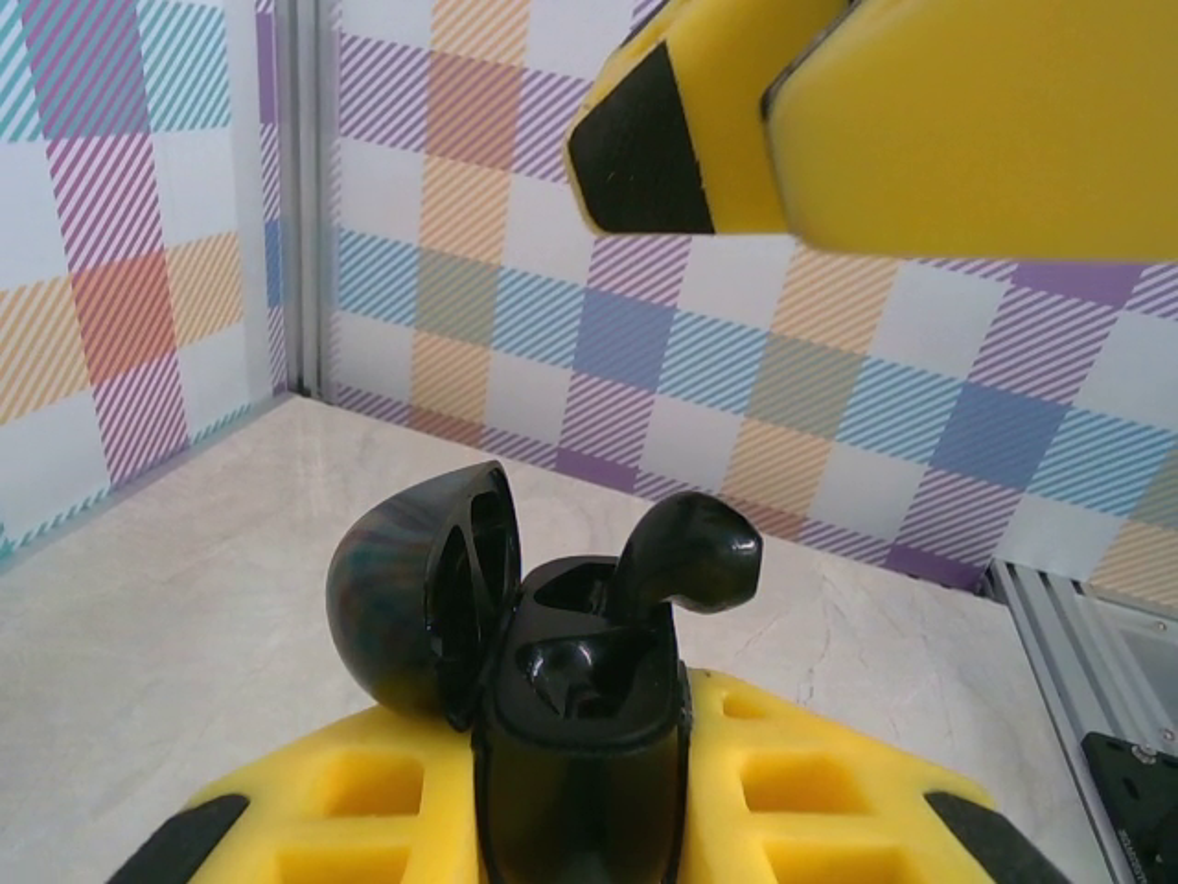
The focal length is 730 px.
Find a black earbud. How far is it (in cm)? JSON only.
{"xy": [692, 551], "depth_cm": 8.9}
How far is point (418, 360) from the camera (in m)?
0.779
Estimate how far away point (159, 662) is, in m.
0.432
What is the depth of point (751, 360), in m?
0.679
